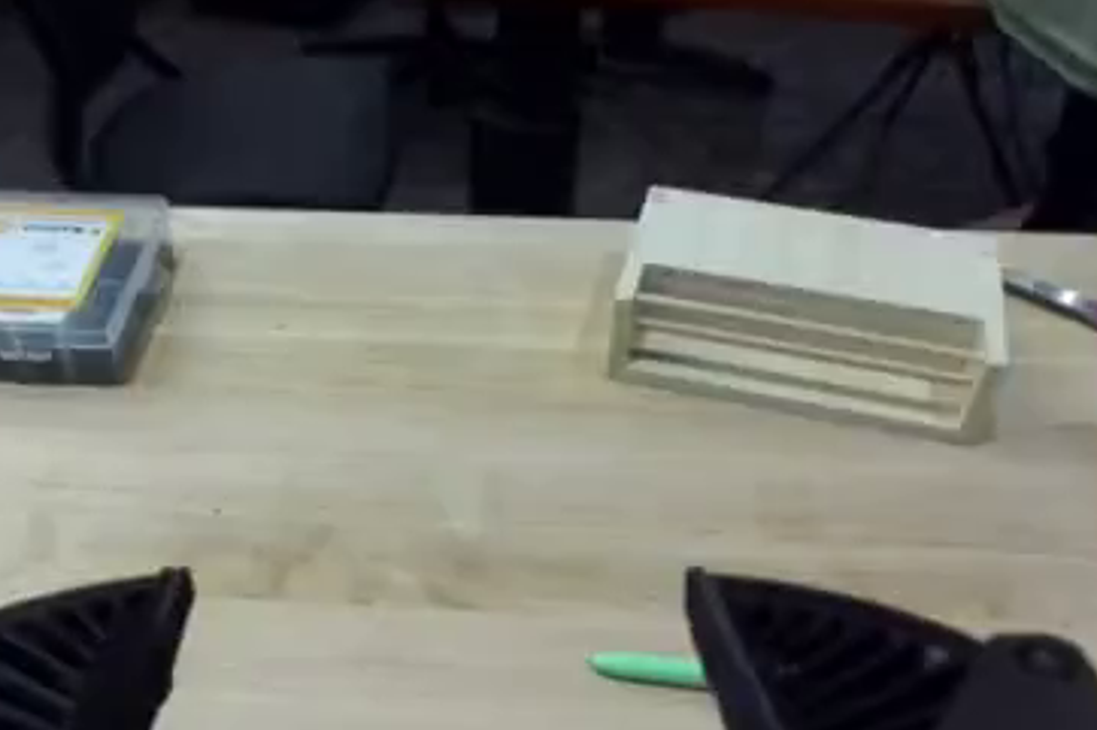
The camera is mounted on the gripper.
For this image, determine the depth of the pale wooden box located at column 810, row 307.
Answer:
55.0 cm
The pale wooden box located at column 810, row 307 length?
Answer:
18.5 cm
